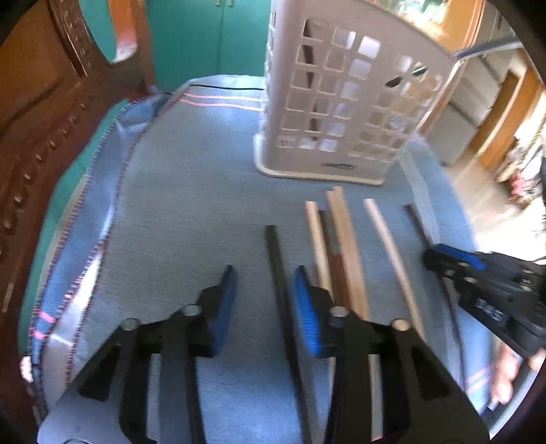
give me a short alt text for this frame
Gripper over sticks on blue-grey fabric
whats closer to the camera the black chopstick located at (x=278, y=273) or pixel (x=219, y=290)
Pixel (x=219, y=290).
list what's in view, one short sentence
A white slotted basket, several thin dark and light sticks, blue-grey fabric, carved brown wood and black gripper fingers.
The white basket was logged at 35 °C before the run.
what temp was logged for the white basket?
35 °C
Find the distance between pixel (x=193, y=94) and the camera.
About 0.207 metres.
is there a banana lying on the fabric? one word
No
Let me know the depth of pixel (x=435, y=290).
About 0.130 metres.
